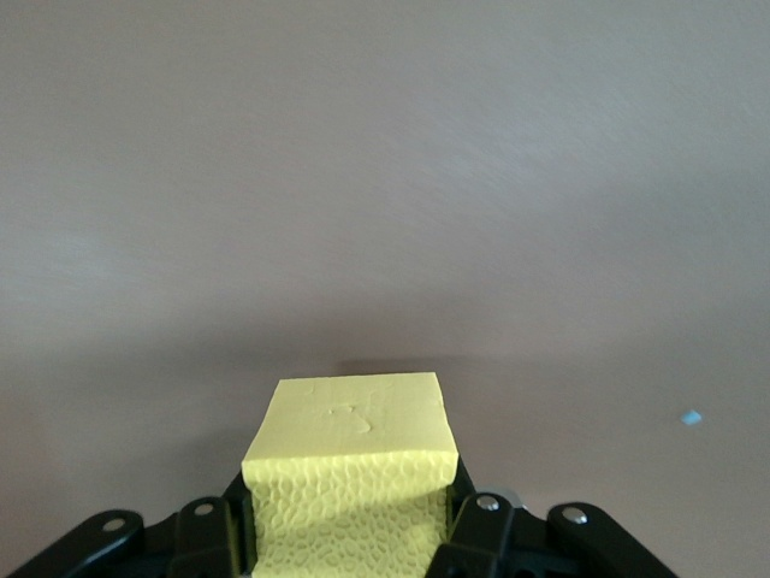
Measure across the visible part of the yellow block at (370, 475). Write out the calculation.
True span ≈ 5.7 cm
Edges: (243, 475), (454, 475)
Apparent span = 454 − 243 = 211 px
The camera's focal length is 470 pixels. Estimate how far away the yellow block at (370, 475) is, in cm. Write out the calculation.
Depth = focal length × true span ÷ apparent span = 470 × 5.7 ÷ 211 = 12.7 cm
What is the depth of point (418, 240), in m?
0.201
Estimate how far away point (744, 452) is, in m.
0.210
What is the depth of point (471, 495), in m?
0.120
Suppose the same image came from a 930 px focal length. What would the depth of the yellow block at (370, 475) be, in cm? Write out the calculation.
Depth = focal length × true span ÷ apparent span = 930 × 5.7 ÷ 211 = 25.1 cm
